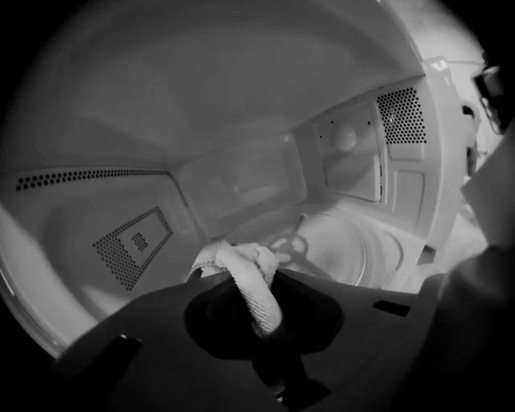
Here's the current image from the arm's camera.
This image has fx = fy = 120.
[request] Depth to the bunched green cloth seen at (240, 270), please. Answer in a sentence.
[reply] By my estimate, the bunched green cloth seen at (240, 270) is 7.8 cm from the camera.
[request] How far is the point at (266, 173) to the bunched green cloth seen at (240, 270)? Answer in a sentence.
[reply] A straight line from the point at (266, 173) to the bunched green cloth seen at (240, 270) would be 22.8 cm long.
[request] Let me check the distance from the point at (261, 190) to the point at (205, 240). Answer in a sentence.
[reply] As the crow flies, the point at (261, 190) to the point at (205, 240) is 16.6 cm.
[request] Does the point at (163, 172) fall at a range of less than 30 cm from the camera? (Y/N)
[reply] Y.
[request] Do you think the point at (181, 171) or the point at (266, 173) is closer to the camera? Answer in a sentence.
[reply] Of the point at (181, 171) and the point at (266, 173), nearest the camera position is the point at (181, 171).
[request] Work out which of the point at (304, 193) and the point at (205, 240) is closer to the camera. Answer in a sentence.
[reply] Of the two, the point at (304, 193) and the point at (205, 240), the one nearest the camera is the point at (205, 240).
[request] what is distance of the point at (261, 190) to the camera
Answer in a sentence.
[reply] The camera is separated from the point at (261, 190) by 27.7 cm.
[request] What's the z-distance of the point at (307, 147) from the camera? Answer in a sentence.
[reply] Along the camera's viewing axis, the point at (307, 147) is 23.6 cm out.
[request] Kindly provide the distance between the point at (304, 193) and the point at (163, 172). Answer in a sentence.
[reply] The direct distance between the point at (304, 193) and the point at (163, 172) works out to 31.3 cm.
